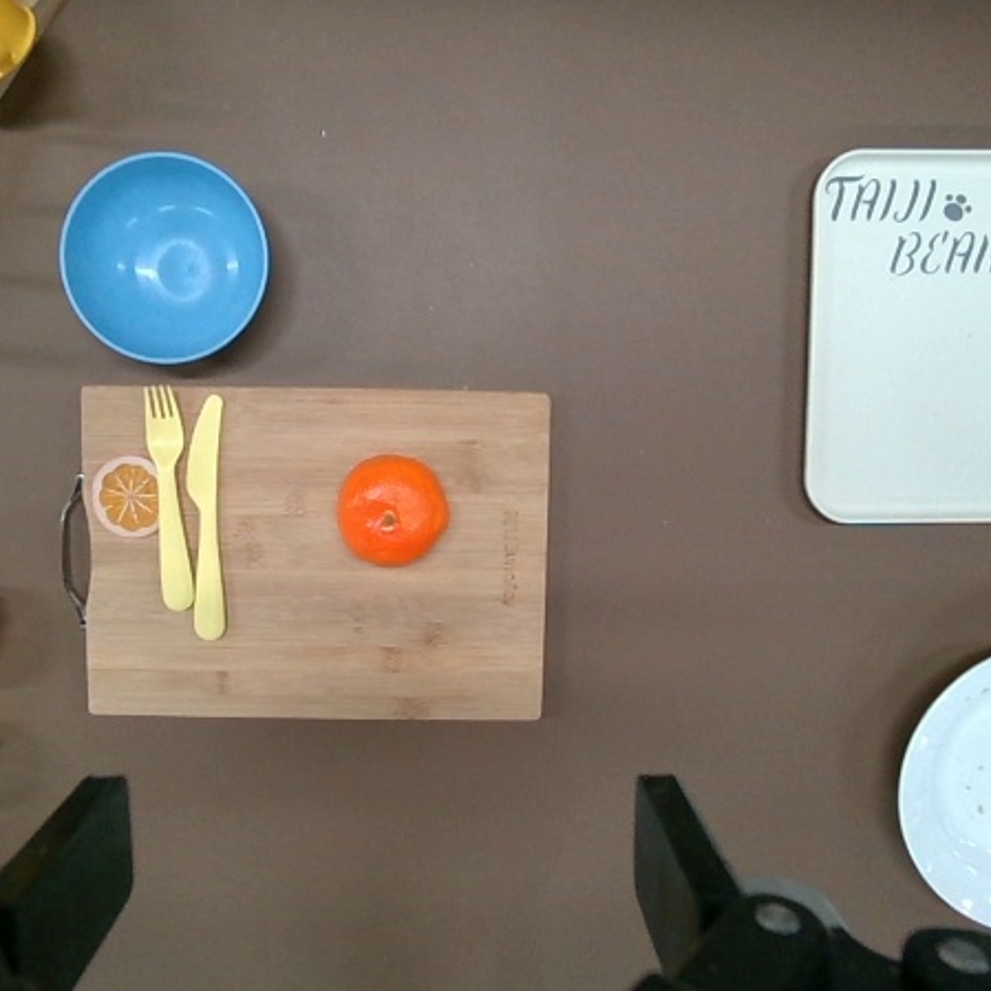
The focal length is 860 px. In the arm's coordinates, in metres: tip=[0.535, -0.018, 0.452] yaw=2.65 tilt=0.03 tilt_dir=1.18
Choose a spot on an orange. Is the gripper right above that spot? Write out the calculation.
Orange: at (391, 495)
Going straight down, the gripper lands at: (422, 494)
Offset right in the image: about -0.020 m
Offset up in the image: about 0.001 m
Image right, in the arm's axes = (cos(yaw), sin(yaw)) = (cos(2.65), sin(2.65)) = (-0.882, 0.472)
Image up, in the arm's axes = (-sin(yaw), cos(yaw)) = (-0.472, -0.882)
Move = offset right * image right + offset up * image up = -0.020 * (-0.882, 0.472) + 0.001 * (-0.472, -0.882) = (0.017, -0.010) m
Target = tip + move = (0.535, -0.018) + (0.017, -0.010) = (0.552, -0.028) m
Distance to move = sqrt(0.017^2 + (-0.010)^2) = 0.01972 m
Lined up (within 0.02 m)? 0.01972 < 0.02, so yes
